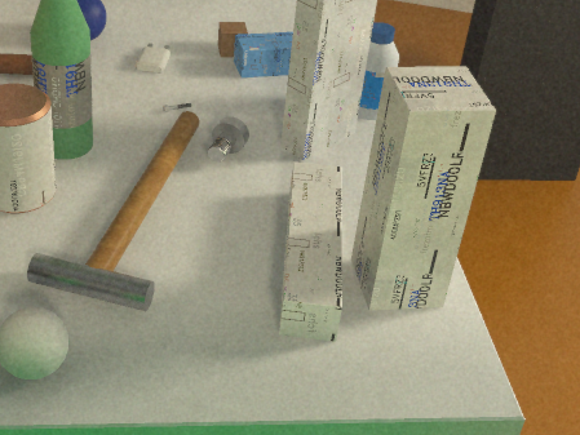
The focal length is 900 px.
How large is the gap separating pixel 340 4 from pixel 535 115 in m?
1.605

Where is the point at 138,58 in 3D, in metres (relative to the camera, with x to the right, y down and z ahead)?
(-0.189, -0.199, 1.116)

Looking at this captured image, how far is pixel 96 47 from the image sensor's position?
45.44 inches

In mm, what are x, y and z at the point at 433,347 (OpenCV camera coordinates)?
(122, 111, 798)

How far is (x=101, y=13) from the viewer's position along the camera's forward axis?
1131mm

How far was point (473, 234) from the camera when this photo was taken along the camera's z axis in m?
2.324

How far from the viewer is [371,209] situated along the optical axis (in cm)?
80.3

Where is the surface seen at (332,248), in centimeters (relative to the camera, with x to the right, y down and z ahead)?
(3.8, 2.8, 82.2)

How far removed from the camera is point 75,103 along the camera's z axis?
91.8 centimetres

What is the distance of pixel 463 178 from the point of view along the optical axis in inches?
29.34

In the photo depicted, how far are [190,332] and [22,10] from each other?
64.6 centimetres

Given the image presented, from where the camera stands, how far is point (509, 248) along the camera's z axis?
2.295m

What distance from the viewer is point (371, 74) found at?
1039 millimetres

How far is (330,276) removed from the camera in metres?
0.792
